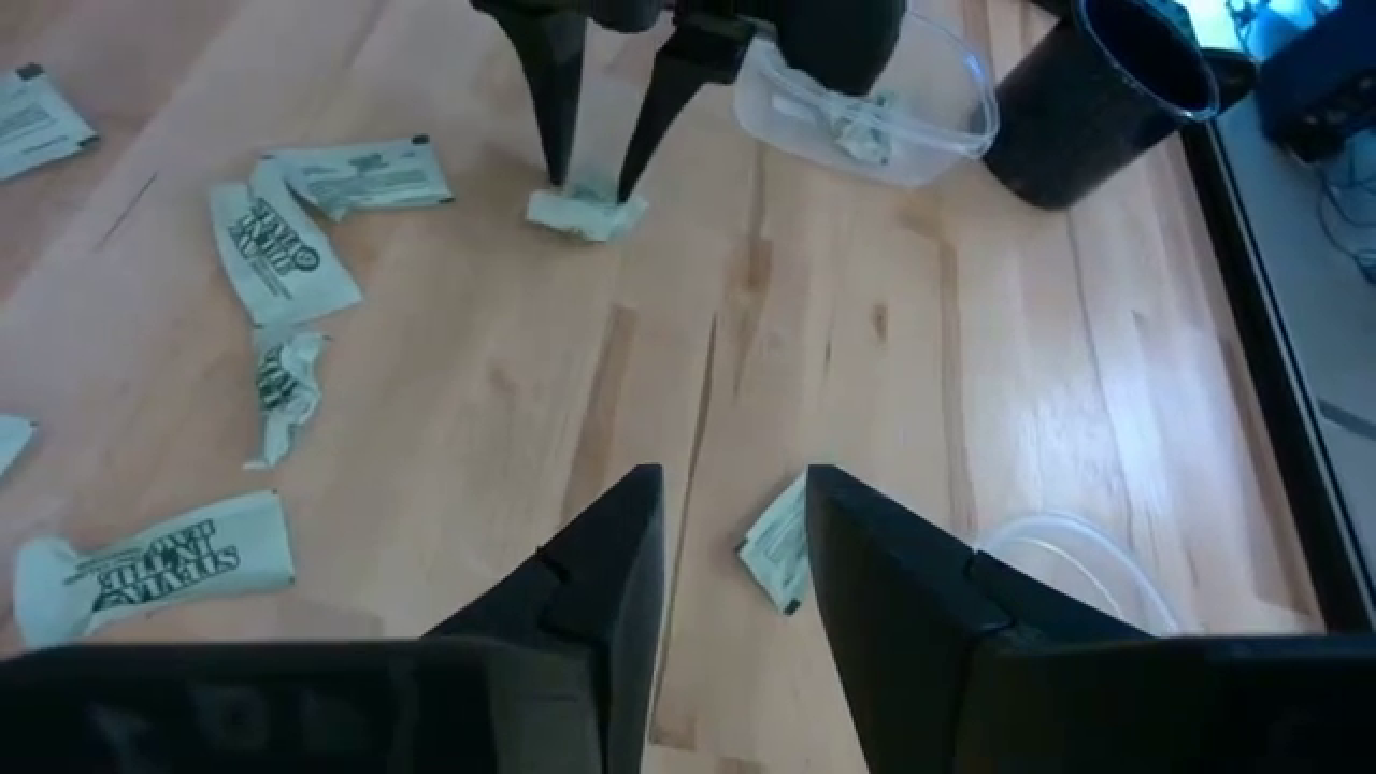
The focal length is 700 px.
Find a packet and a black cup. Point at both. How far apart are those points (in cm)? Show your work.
Packet: pixel (293, 282), depth ≈ 23.7 cm
Black cup: pixel (1110, 84), depth ≈ 35.6 cm
Offset in the image plane ≈ 37.2 cm
Depth offset = 35.6 − 23.7 = 11.9 cm
Total distance = √(offset in the image plane² + depth offset²) = √(37.2² + 11.9²) = 39.1 cm
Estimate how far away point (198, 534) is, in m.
0.196
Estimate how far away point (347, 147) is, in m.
0.269
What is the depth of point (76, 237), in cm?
22.0
